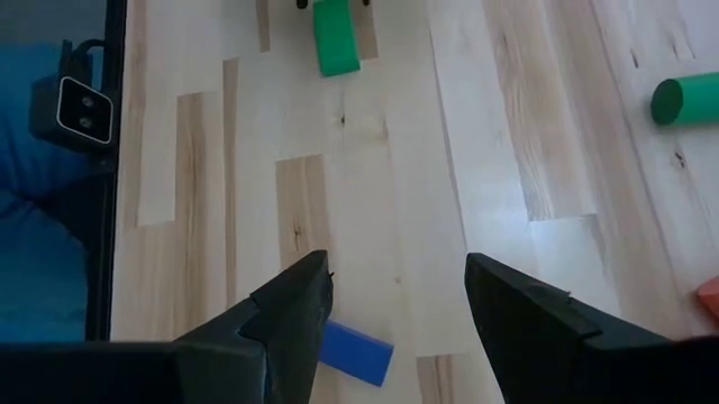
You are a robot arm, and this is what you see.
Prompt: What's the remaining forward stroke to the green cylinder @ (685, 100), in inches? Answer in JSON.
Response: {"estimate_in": 5.2}

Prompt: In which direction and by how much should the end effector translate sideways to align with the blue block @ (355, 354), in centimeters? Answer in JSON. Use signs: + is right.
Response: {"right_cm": -1.7}

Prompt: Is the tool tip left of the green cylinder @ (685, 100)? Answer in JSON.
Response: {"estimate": true}

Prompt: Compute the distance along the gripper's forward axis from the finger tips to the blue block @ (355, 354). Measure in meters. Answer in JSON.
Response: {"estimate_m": 0.087}

